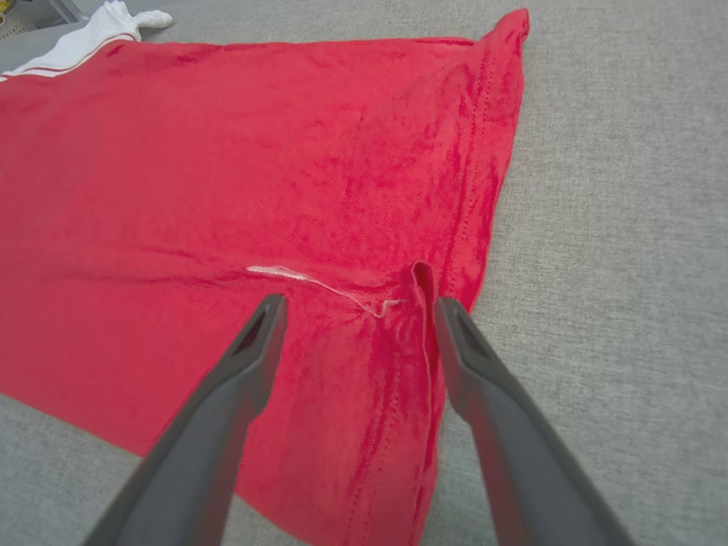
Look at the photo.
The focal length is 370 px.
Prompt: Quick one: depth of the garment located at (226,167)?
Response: 20 centimeters

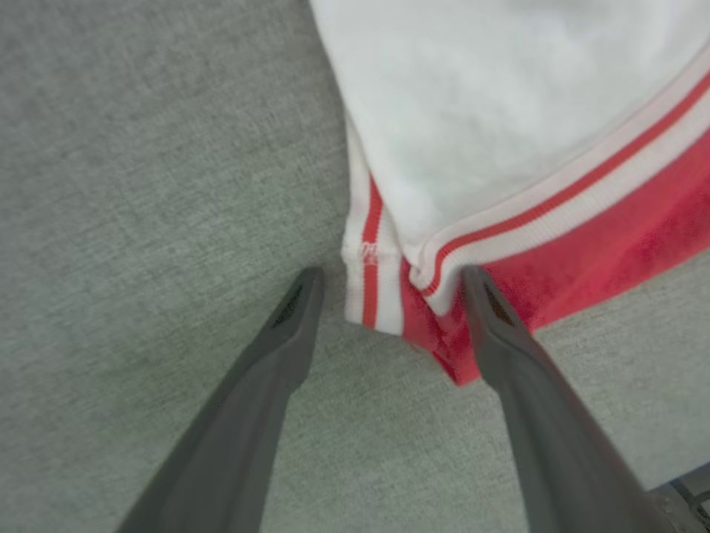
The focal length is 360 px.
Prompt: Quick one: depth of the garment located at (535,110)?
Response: 8 centimeters

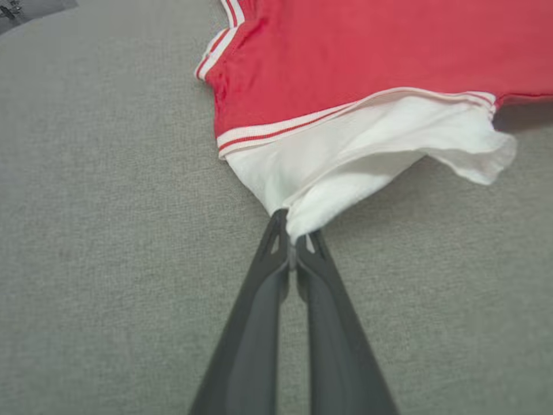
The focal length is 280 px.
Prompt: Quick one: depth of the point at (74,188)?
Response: 19 centimeters

